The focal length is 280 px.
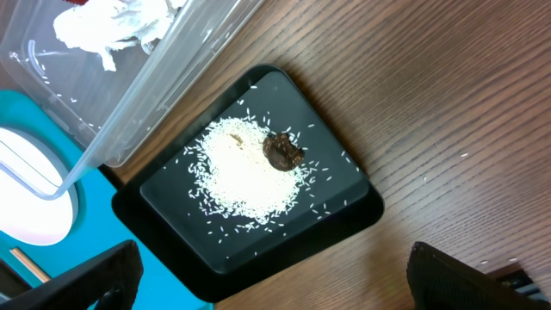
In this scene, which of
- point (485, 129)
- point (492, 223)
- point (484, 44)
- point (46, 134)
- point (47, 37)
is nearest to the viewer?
point (484, 44)

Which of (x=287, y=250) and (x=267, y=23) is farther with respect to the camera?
(x=287, y=250)

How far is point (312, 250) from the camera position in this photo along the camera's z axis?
1.016 feet

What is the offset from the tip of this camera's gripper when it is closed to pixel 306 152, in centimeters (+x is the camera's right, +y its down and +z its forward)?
(3.5, -3.6, 20.2)

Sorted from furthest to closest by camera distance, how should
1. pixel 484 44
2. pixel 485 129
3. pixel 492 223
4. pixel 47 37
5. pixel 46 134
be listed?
1. pixel 46 134
2. pixel 47 37
3. pixel 492 223
4. pixel 485 129
5. pixel 484 44

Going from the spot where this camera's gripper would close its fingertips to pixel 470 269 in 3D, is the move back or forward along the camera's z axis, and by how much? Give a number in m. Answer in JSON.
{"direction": "back", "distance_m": 0.023}

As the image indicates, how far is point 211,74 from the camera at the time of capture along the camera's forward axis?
11.44 inches

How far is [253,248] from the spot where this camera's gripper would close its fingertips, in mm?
282

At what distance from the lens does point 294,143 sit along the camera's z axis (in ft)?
0.97

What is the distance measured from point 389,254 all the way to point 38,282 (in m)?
0.57

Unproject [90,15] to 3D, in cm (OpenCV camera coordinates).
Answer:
(-15.0, -11.3, 22.7)

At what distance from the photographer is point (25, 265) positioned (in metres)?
0.47

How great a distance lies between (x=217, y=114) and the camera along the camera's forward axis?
30.3cm

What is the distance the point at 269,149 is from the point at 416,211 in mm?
171

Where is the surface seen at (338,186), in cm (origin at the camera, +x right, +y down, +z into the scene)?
(7.2, 3.5, 30.4)

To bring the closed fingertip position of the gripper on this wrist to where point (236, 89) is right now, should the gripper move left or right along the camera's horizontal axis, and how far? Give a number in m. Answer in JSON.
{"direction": "left", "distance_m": 0.038}

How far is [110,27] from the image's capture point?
0.771ft

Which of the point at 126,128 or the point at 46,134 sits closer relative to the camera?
the point at 126,128

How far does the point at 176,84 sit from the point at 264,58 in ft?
0.33

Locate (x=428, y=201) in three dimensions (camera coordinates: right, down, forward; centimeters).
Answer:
(16.3, 5.0, 29.2)

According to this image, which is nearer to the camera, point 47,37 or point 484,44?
point 484,44

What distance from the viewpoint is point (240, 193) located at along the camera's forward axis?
0.33 m

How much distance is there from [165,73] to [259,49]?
0.09 meters

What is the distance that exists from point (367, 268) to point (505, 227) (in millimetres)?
150

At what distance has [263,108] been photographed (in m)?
0.29

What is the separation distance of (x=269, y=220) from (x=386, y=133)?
16.7cm

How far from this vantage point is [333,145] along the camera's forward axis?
0.29 metres
